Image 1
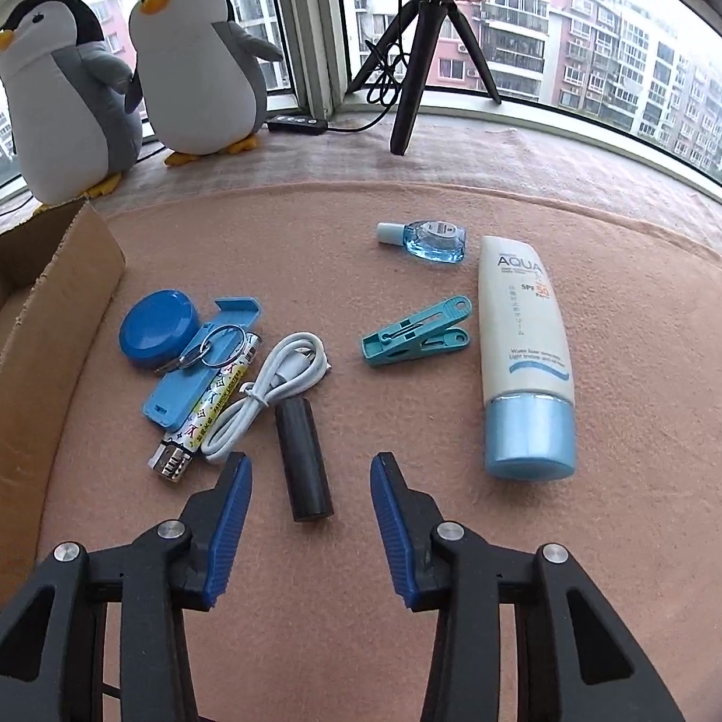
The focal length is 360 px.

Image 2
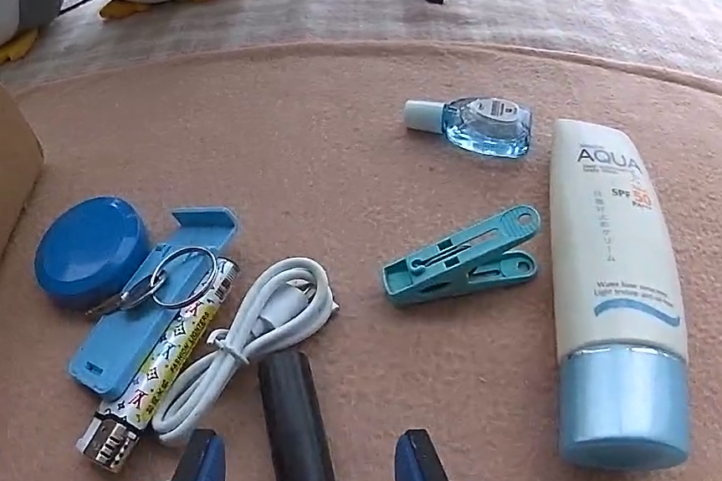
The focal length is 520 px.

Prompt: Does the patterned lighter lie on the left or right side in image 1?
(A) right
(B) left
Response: (B)

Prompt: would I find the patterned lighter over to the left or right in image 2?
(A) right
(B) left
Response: (B)

